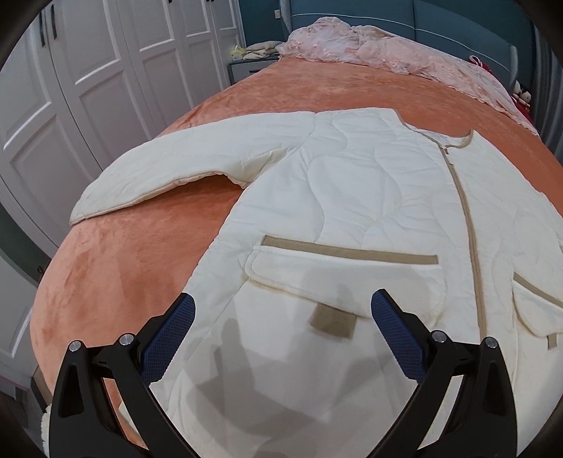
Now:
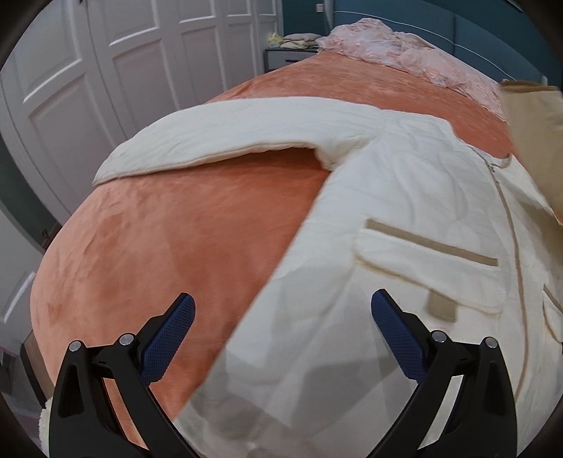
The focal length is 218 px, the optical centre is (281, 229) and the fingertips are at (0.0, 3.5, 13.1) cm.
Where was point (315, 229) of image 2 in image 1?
[214, 251]
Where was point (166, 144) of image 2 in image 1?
[119, 184]
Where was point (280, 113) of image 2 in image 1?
[206, 141]
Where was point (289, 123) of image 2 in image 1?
[209, 151]
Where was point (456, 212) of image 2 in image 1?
[381, 210]
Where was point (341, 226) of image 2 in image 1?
[237, 246]
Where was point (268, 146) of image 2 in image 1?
[185, 179]
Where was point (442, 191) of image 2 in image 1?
[365, 190]
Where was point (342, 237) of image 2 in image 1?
[237, 256]
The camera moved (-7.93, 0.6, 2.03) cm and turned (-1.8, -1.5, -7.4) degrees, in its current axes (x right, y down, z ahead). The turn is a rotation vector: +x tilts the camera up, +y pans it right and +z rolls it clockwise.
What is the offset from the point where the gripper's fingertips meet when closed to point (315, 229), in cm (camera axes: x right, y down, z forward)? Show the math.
Match in image 1: (214, 251)
Lens distortion: small
With the camera's turn undone = (214, 251) rotated by (1.8, 1.5, 7.4) degrees = (219, 236)
Parallax in x = 219 - 315 = -96 px
Pixels from centre = 219 - 281 = -62 px
Depth = (focal length * move right - pixels from centre * move ahead) / parallax = (218 * (-7.93) - (-62) * 2.03) / (-96) = (-1728.74 - (-125.86)) / (-96) = -1602.88 / (-96) = 16.7 cm
Right of the camera = (x - centre x) * depth / focal length = (315 - 281) * 16.7 / 218 = 2.6 cm
Down from the camera = (y - centre y) * depth / focal length = (229 - 229) * 16.7 / 218 = 0.0 cm
Offset = (right, down, depth) - fingertips = (2.6, 0.0, 16.7) - (0.0, 3.5, 13.1) = (2.6, -3.5, 3.6) cm
Between the fingers? no
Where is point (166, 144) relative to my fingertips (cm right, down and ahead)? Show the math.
Match in image 1: (119, 184)
Lens distortion: too large to triangulate
Depth: about 25.0 cm
Right of the camera: about -15.7 cm
Down from the camera: about -11.6 cm
Offset = (right, down, depth) - fingertips = (-15.7, -11.6, 25.0) - (0.0, 3.5, 13.1) = (-15.7, -15.1, 11.9) cm
Between the fingers? no
